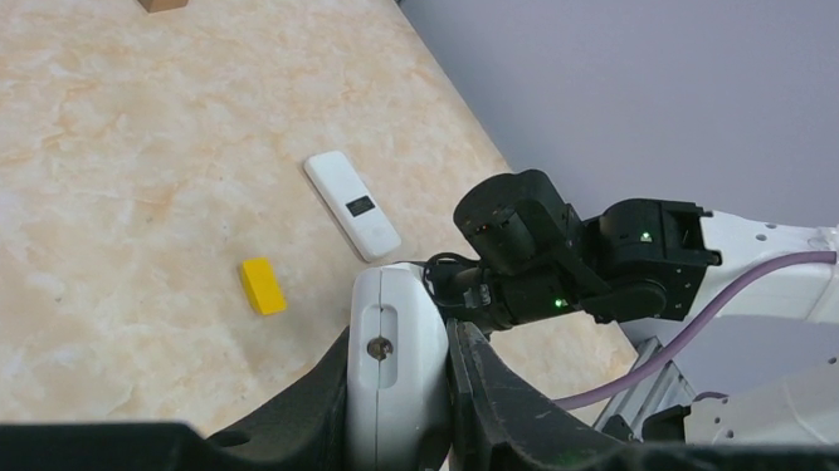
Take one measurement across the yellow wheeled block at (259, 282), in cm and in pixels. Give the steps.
True size ≈ 5.3 cm
Edges: (250, 260), (272, 313)
Size in the image = √((272 − 250)² + (313 − 260)²) = 57 px
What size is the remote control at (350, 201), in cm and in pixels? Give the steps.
True size ≈ 13.3 cm
Edges: (319, 154), (385, 254)
Size in the image = √((385 − 319)² + (254 − 154)²) = 120 px
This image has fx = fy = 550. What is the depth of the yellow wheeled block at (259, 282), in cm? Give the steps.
Depth = focal length × true size / size in the image = 550 × 5.3 / 57 = 51.1 cm
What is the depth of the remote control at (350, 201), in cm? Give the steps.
Depth = focal length × true size / size in the image = 550 × 13.3 / 120 = 61.0 cm
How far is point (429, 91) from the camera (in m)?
0.823
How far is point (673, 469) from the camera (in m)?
0.036
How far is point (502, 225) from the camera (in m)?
0.374
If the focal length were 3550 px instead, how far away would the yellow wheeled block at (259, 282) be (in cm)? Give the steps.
Depth = focal length × true size / size in the image = 3550 × 5.3 / 57 = 330.1 cm
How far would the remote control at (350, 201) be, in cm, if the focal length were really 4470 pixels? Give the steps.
Depth = focal length × true size / size in the image = 4470 × 13.3 / 120 = 495.4 cm
